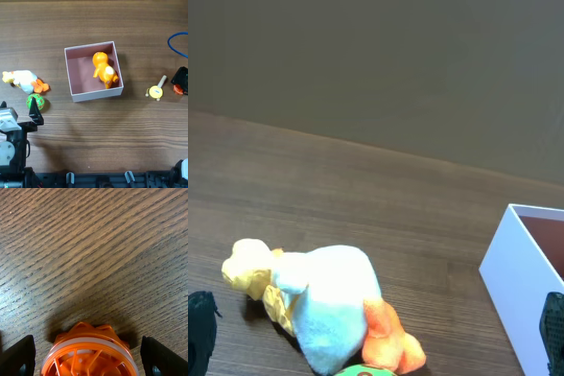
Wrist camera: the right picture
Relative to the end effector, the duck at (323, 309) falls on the left.
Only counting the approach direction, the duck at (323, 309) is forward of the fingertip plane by 10.4 cm.
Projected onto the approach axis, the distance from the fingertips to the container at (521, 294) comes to 15.6 cm.
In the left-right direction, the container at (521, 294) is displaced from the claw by 12.4 cm right.
